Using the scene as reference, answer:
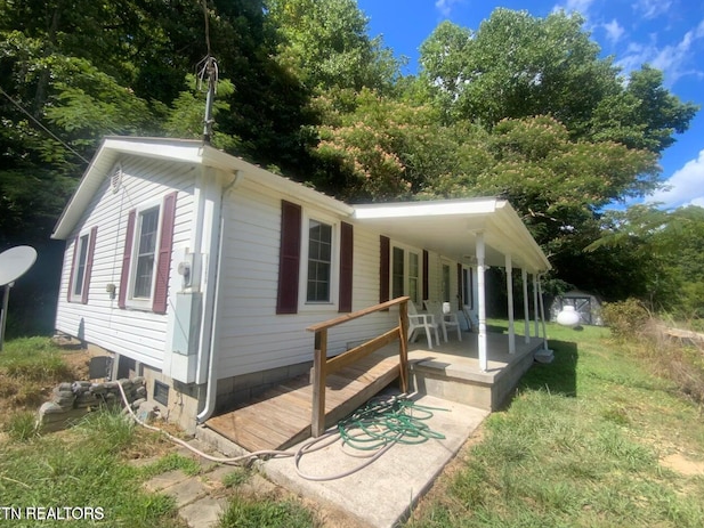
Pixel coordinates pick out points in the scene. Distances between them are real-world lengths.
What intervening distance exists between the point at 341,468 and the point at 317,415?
0.59 metres

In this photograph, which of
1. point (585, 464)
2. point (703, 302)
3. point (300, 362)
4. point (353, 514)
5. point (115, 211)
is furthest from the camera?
point (703, 302)

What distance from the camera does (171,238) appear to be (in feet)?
13.2

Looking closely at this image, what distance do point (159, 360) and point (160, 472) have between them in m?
1.57

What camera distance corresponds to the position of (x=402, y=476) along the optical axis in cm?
261

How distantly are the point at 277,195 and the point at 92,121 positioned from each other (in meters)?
7.19

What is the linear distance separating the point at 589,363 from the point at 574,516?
19.2 feet

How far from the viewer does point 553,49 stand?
51.1 ft

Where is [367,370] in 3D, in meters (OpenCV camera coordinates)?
(0.22, 1.44, 4.43)

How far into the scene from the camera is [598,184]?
38.6 ft

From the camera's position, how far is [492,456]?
116 inches

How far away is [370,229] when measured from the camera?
20.0ft

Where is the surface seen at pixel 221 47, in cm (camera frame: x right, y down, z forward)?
(-426, -712, 1073)

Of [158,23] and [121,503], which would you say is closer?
[121,503]

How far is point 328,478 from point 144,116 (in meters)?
10.2

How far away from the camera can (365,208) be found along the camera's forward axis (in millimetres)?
5270

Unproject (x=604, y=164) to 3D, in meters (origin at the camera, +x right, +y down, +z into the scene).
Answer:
(9.27, -3.64, 11.91)

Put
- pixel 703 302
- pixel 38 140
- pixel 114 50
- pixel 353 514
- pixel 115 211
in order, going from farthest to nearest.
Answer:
pixel 703 302
pixel 114 50
pixel 38 140
pixel 115 211
pixel 353 514

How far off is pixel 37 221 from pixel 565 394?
44.7 feet

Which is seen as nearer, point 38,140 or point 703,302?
point 38,140

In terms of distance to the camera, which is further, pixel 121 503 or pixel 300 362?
pixel 300 362

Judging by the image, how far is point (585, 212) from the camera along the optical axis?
1303cm

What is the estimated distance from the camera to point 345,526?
216cm
